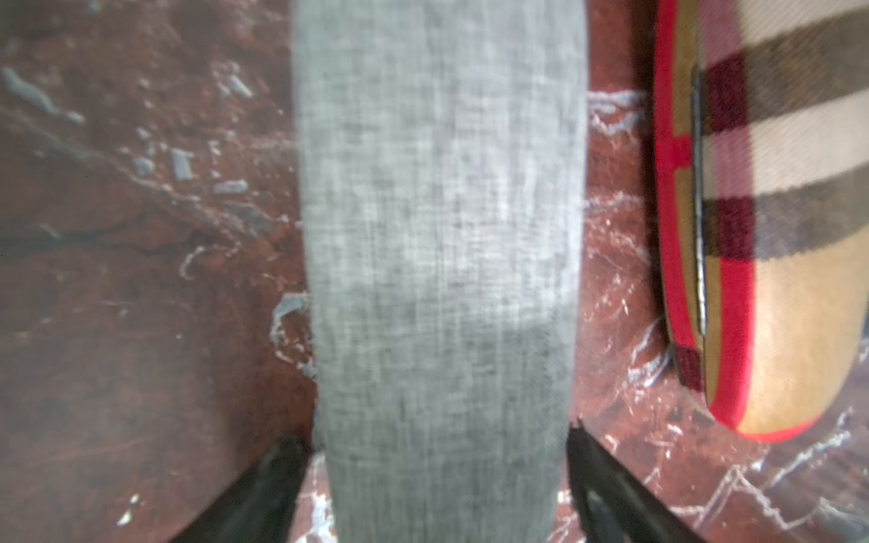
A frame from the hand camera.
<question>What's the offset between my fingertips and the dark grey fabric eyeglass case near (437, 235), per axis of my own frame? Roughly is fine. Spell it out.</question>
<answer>Right: zero centimetres / up: six centimetres / back: zero centimetres.</answer>
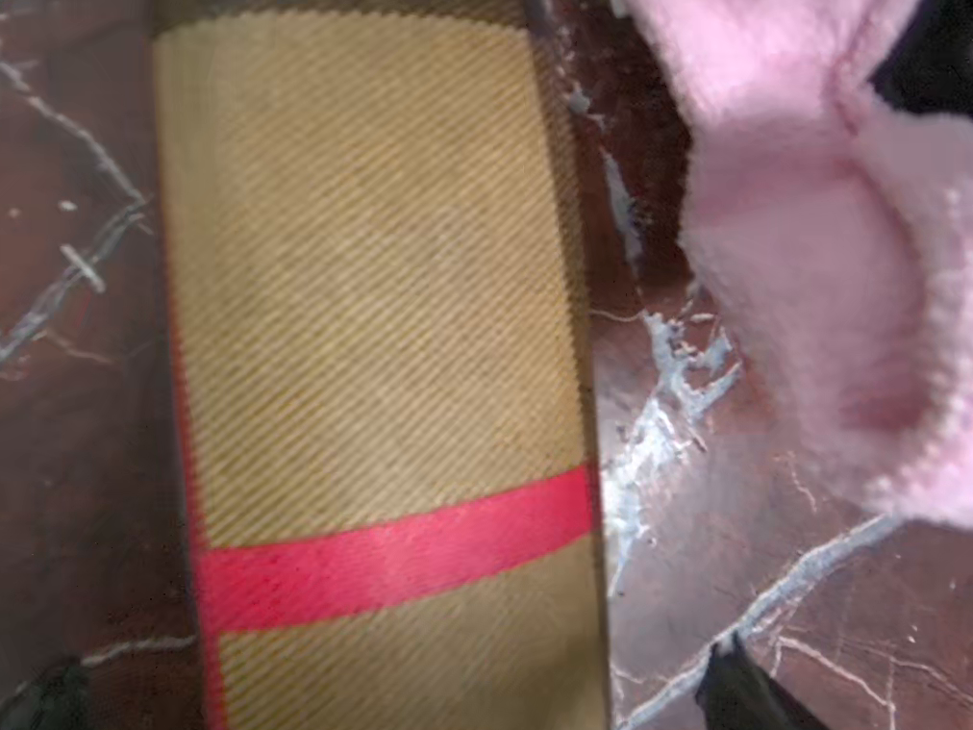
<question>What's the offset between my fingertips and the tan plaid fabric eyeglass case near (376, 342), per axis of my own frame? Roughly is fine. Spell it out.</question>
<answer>Left: zero centimetres / up: five centimetres / forward: one centimetre.</answer>
